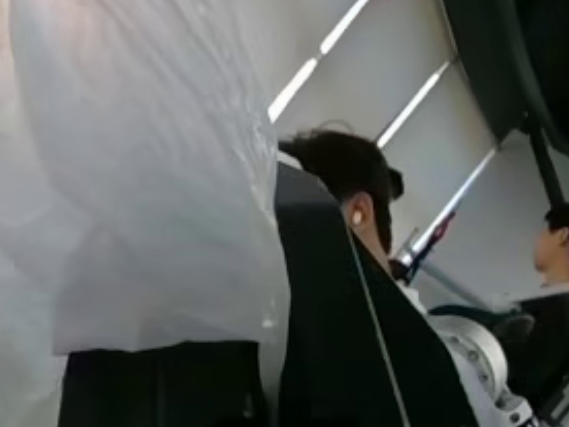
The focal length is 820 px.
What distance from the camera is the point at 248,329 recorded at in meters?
0.07

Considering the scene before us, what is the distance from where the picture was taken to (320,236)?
7.5 centimetres

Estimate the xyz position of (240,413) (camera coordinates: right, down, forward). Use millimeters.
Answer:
(-4, 15, 65)

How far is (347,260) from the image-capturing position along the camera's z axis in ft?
0.24

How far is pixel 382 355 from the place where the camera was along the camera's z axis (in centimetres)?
6.9

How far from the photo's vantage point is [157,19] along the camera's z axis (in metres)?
0.07

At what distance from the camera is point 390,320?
0.230ft

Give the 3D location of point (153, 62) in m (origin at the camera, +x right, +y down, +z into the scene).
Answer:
(-0.011, -0.013, 0.070)

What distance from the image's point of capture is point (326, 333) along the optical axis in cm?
7.1

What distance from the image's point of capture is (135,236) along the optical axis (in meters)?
0.07

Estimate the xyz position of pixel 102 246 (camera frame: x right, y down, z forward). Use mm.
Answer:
(-15, 3, 66)

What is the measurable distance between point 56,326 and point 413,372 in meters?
0.03

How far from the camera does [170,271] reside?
0.07 meters
